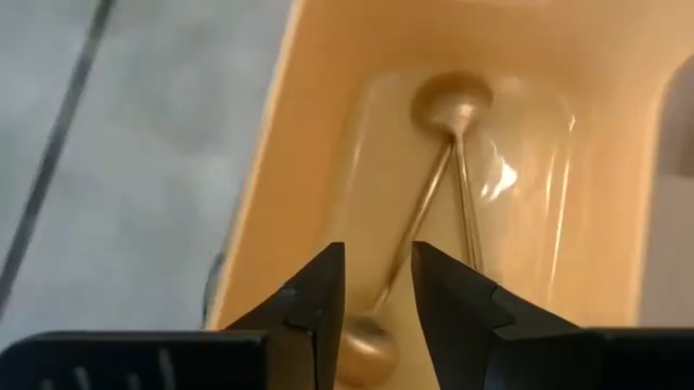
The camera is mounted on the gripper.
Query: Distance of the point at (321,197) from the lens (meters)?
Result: Approximately 0.173m.
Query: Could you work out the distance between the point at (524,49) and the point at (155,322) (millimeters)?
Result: About 235mm, straight-line.
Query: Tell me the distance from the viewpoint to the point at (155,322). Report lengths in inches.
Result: 7.4in from the camera.
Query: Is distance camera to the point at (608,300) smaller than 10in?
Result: yes
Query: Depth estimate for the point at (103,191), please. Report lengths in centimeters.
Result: I'd estimate 20.7cm.
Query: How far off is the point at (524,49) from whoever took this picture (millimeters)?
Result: Looks like 167mm.
